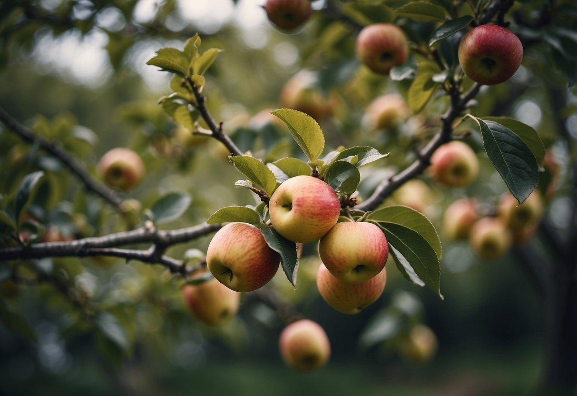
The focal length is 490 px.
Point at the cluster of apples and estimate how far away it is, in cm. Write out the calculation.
Position in the image: (493, 227)
Opposite edges: (443, 230), (541, 217)
Apparent size = sqrt((541 - 443)**2 + (230 - 217)**2) = 99 px
Real size ~ 17.4 cm
Depth = focal length * real size / apparent size = 490 * 17.4 / 99 = 86.1 cm
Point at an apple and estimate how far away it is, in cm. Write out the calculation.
Position in the image: (241, 257)
Opposite edges: (214, 236), (269, 280)
Apparent size = sqrt((269 - 214)**2 + (280 - 236)**2) = 70 px
Real size ~ 6.3 cm
Depth = focal length * real size / apparent size = 490 * 6.3 / 70 = 44.1 cm
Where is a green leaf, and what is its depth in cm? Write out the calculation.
Position in the image: (510, 159)
Opposite edges: (474, 117), (531, 192)
Apparent size = sqrt((531 - 474)**2 + (192 - 117)**2) = 94 px
Real size ~ 8.9 cm
Depth = focal length * real size / apparent size = 490 * 8.9 / 94 = 46.4 cm
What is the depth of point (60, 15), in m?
0.761
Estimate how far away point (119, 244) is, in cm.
54.7
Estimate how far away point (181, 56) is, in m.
0.510
